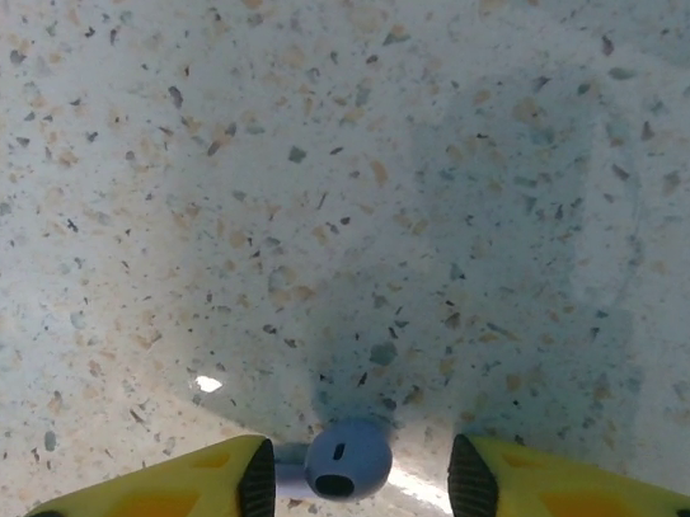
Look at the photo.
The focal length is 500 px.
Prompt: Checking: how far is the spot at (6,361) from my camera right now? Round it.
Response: 12 centimeters

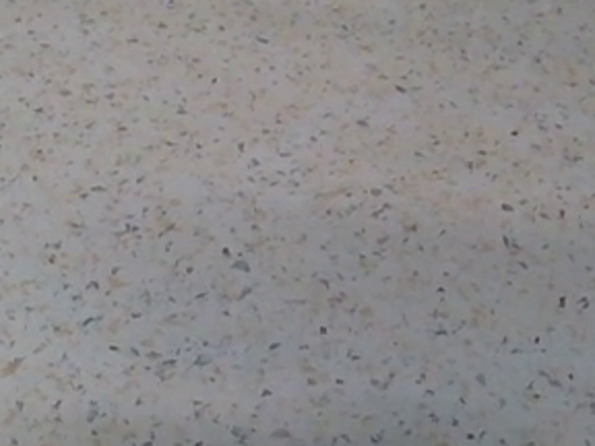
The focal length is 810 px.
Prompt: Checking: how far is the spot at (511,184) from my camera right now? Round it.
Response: 28 centimeters

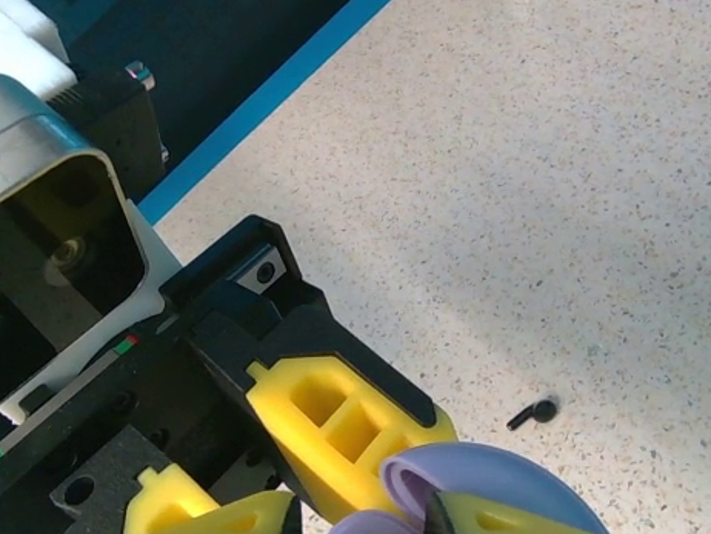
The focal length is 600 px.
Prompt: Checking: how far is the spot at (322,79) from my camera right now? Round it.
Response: 68 centimeters

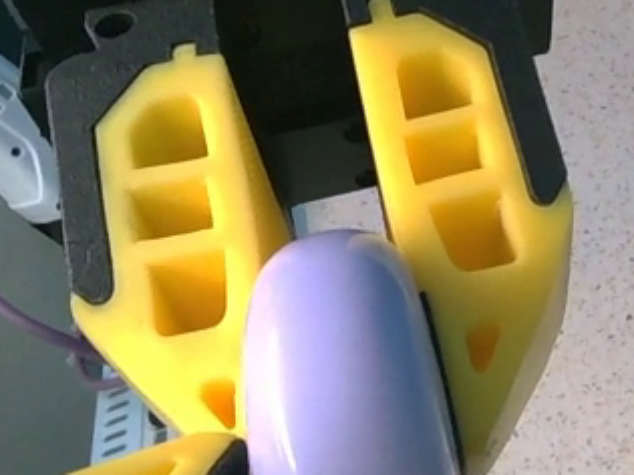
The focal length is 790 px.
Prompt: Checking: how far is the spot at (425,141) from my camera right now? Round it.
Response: 11 centimeters

